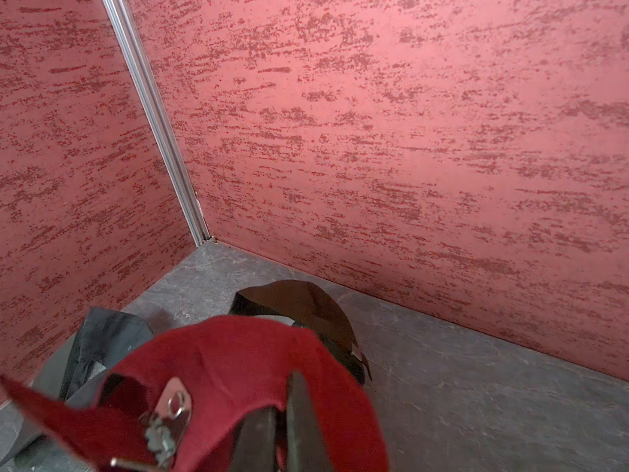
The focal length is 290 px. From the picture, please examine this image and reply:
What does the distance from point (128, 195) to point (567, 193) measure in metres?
0.762

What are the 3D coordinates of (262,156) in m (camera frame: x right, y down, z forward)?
(-0.103, -0.144, 0.549)

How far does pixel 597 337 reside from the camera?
41.4 centimetres

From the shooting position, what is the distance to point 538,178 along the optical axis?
0.348m

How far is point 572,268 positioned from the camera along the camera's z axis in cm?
38.2

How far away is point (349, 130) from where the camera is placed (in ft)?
1.406

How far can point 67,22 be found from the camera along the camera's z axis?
1.541 feet

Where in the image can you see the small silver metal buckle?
(175, 409)

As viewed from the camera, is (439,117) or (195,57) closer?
(439,117)

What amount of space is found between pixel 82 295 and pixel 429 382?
2.276 ft

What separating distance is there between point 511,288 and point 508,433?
0.549 ft

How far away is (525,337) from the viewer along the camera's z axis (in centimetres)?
46.8

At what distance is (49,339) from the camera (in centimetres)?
55.2

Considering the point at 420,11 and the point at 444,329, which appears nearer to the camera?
the point at 420,11

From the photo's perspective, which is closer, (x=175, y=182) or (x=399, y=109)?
(x=399, y=109)

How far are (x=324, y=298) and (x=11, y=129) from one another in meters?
0.592

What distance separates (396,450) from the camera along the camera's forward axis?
37.8 cm

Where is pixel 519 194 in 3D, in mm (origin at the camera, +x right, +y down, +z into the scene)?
(235, -46, 365)
